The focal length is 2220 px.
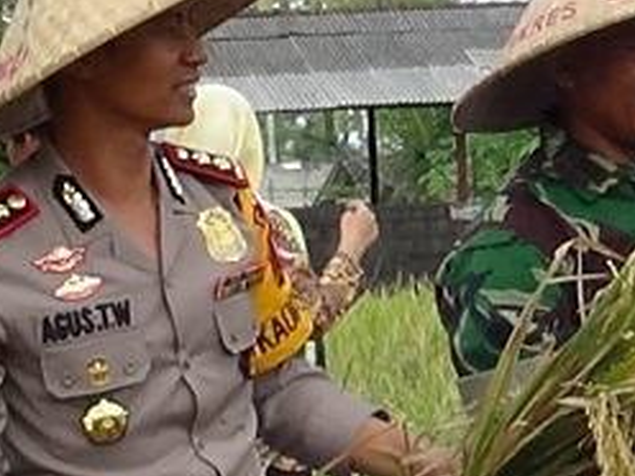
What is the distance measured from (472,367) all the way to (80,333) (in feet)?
1.75

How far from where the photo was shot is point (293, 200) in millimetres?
36205

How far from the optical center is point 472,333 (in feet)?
9.46

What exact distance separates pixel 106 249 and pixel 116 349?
0.14 m

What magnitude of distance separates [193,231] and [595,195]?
1.81 ft

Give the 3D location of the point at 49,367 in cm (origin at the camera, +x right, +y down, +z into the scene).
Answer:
(-32, 15, 264)

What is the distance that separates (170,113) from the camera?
2.75 m

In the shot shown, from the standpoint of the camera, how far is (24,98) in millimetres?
2770

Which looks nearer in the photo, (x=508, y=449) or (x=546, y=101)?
(x=508, y=449)

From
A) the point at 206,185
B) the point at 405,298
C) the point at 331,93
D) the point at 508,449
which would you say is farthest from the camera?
the point at 331,93

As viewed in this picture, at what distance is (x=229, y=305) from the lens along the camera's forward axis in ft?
9.17

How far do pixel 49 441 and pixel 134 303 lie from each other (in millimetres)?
194

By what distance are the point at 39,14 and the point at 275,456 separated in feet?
3.17

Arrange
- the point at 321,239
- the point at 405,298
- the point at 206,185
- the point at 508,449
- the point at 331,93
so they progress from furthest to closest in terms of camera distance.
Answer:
the point at 331,93 → the point at 321,239 → the point at 405,298 → the point at 206,185 → the point at 508,449

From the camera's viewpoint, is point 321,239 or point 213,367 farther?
point 321,239

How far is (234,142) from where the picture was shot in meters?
4.48

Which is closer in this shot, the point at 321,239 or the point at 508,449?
the point at 508,449

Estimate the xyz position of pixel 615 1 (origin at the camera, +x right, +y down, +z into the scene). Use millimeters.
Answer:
(402, -319, 2977)

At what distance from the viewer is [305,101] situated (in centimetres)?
1797

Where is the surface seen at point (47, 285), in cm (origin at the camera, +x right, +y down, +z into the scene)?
(-32, 6, 266)

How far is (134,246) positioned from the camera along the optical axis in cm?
276

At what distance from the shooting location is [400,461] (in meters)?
2.67

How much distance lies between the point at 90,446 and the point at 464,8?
18178mm
